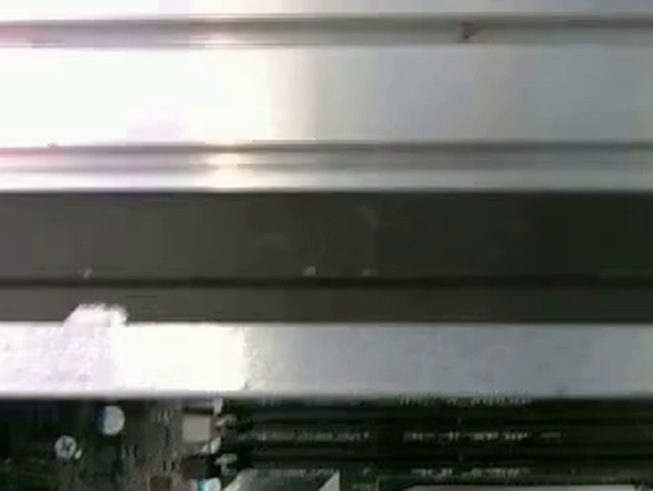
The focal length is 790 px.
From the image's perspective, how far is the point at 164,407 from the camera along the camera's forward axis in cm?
22.4

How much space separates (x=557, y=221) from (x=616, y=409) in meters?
0.16

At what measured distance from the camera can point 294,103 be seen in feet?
0.83

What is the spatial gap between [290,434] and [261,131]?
95 millimetres

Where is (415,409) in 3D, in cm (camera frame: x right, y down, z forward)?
(2.5, 4.5, 21.3)

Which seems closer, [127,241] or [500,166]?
[127,241]

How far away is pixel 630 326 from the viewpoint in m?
0.07

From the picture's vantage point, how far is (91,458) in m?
0.23

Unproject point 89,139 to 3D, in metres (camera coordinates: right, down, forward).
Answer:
(-0.073, -0.033, 0.257)

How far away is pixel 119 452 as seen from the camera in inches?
8.87

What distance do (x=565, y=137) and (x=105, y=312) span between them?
0.20 metres

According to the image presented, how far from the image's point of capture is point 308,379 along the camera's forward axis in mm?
71

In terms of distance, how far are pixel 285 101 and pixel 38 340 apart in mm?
187

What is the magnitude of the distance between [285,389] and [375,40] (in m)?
0.20

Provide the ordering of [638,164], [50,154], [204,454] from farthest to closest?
[50,154], [638,164], [204,454]

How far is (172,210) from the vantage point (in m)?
0.07

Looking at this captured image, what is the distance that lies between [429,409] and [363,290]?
15.0cm

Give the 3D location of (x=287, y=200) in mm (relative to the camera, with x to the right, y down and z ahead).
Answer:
(-3, -4, 71)

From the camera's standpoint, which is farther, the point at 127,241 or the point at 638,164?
the point at 638,164

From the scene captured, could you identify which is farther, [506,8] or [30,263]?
[506,8]

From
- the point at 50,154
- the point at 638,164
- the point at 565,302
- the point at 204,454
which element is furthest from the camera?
the point at 50,154

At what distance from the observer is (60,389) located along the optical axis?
73mm

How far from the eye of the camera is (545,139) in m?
0.24
